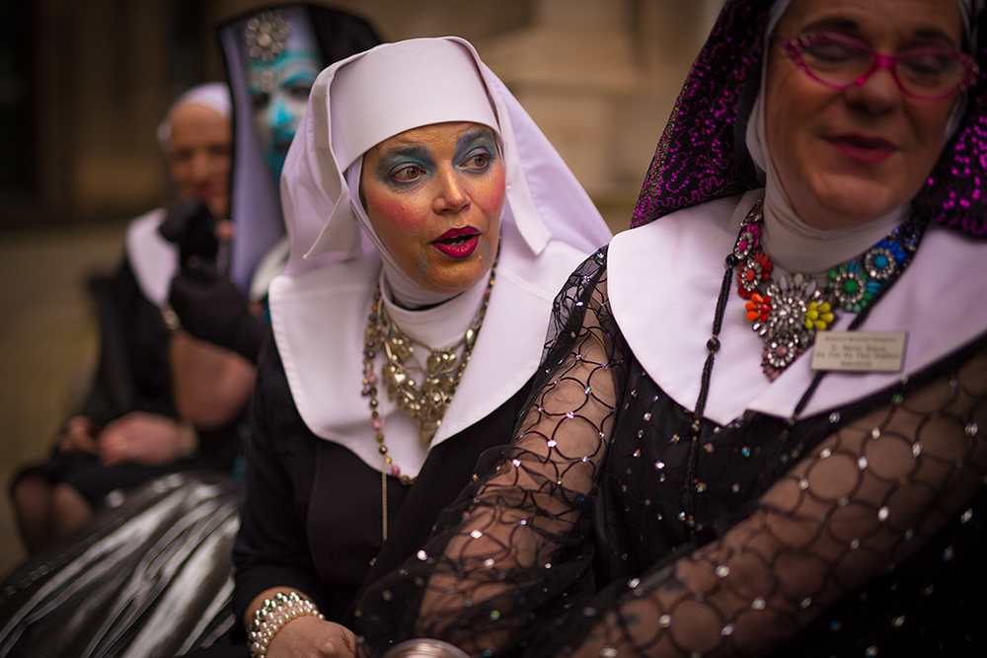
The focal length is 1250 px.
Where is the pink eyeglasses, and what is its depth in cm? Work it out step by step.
Pixel: (866, 61)
Endpoints: (779, 43), (976, 77)
Span in the image = sqrt((976 - 779)^2 + (77 - 43)^2) = 200 px
True span: about 14.7 cm
Depth = focal length * true span / span in the image = 1250 * 14.7 / 200 = 91.9 cm
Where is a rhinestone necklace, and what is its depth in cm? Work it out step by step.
Pixel: (803, 312)
Endpoints: (682, 519), (907, 220)
Span in the image = sqrt((907 - 682)^2 + (519 - 220)^2) = 374 px
True span: about 29.0 cm
Depth = focal length * true span / span in the image = 1250 * 29.0 / 374 = 96.9 cm
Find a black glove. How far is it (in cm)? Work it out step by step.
Pixel: (216, 311)
Endpoints: (175, 275), (260, 348)
Span in the image = sqrt((260 - 175)^2 + (348 - 275)^2) = 112 px
True span: about 15.4 cm
Depth = focal length * true span / span in the image = 1250 * 15.4 / 112 = 171.9 cm
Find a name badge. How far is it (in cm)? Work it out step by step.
Pixel: (860, 351)
Endpoints: (812, 352), (904, 350)
Span in the image = sqrt((904 - 812)^2 + (352 - 350)^2) = 92 px
True span: about 6.8 cm
Depth = focal length * true span / span in the image = 1250 * 6.8 / 92 = 92.4 cm
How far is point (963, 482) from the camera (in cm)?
88.8
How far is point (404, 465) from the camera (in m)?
1.215
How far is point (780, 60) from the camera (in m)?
0.958
